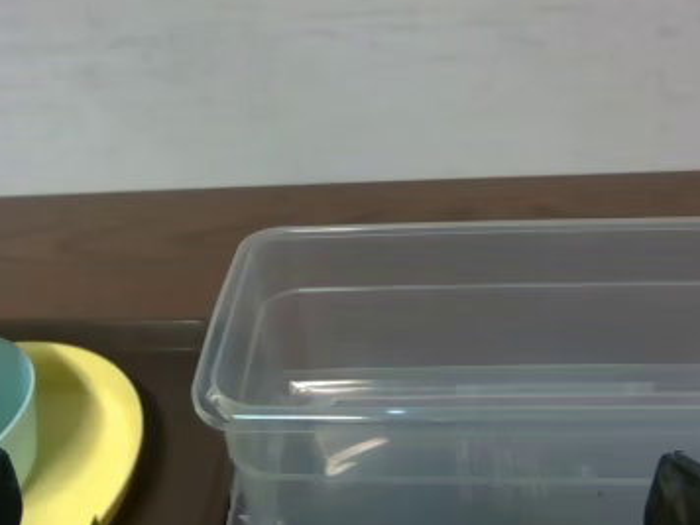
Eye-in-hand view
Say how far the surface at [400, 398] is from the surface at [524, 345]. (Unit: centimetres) 7.2 cm
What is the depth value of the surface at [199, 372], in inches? 8.7 in
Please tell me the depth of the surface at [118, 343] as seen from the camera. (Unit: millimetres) 400 mm
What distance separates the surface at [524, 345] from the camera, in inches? 13.5 in
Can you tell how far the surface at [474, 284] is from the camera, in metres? 0.321 m
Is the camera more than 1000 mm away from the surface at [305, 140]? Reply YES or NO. NO
